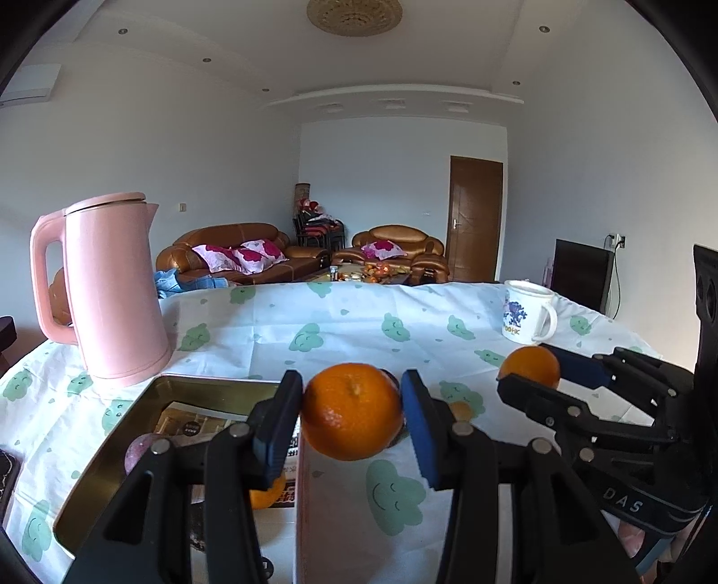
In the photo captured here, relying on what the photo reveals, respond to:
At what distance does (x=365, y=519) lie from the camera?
5.68 inches

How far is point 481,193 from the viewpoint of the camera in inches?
147.20

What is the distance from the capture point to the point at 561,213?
1919 millimetres

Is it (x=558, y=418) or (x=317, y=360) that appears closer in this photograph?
(x=558, y=418)

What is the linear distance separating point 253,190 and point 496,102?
365.0cm

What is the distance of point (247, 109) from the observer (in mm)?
2841

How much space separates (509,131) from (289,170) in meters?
3.693

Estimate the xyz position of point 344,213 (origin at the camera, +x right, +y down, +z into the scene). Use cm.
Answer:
(-11.6, -156.8, 441.8)

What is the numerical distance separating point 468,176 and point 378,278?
291.9 centimetres

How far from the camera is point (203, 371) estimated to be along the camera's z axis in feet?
0.978

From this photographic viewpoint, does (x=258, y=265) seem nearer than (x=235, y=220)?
Yes

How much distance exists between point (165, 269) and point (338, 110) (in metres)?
3.556

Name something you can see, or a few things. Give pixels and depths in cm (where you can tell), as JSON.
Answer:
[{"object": "pink tin box", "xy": [112, 454]}, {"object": "pink kettle", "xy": [112, 288]}, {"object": "white mug", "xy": [527, 312], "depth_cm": 39.3}, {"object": "purple fruit", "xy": [142, 449]}]

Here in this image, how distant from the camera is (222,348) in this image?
35.8 centimetres

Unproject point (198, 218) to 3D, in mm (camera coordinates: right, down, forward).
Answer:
(-1703, -986, 2598)

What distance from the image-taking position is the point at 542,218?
2378mm

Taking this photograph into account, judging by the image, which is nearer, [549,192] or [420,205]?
[549,192]

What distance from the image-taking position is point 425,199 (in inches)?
157.91
